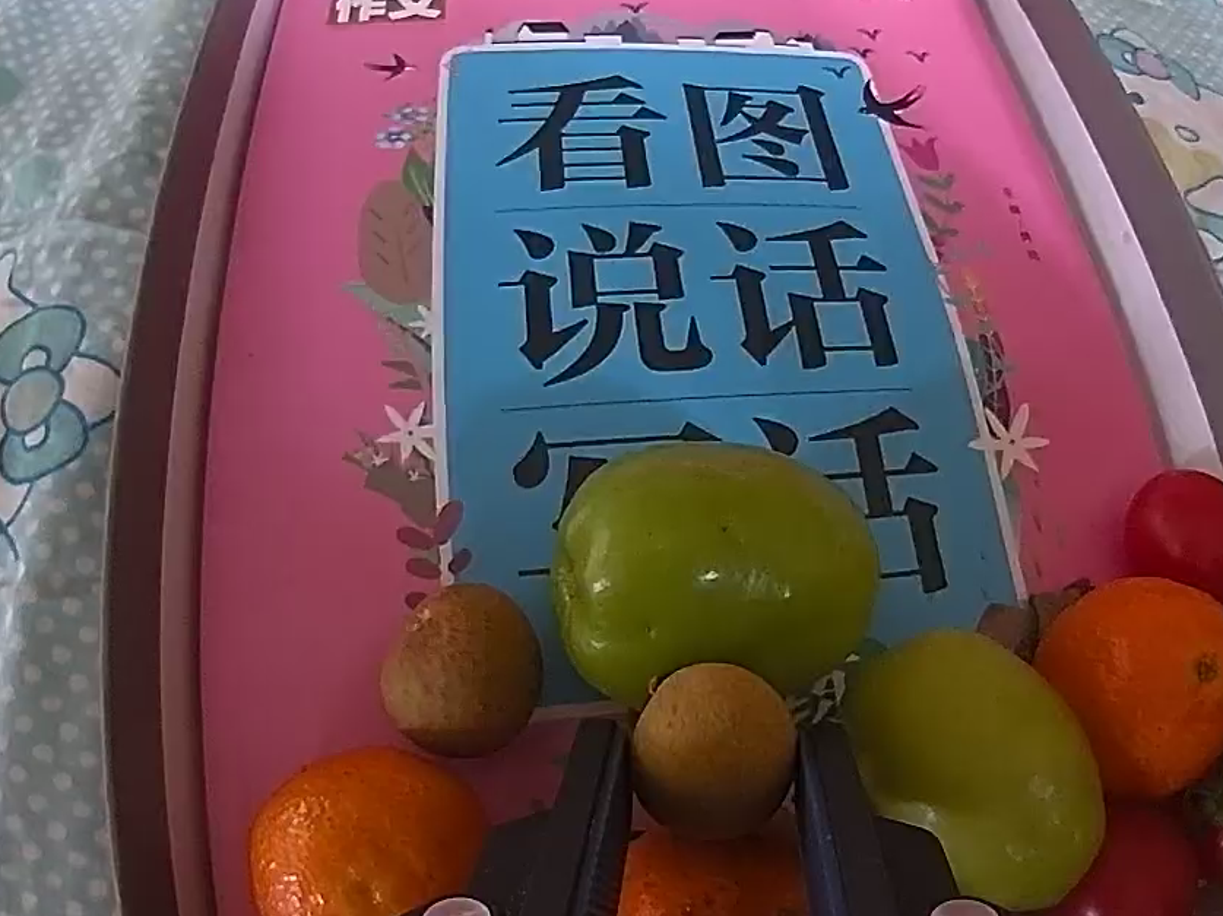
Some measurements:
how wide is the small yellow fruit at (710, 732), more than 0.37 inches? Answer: yes
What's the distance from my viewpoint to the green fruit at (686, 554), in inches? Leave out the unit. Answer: 5.0
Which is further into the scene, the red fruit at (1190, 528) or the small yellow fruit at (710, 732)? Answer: red fruit
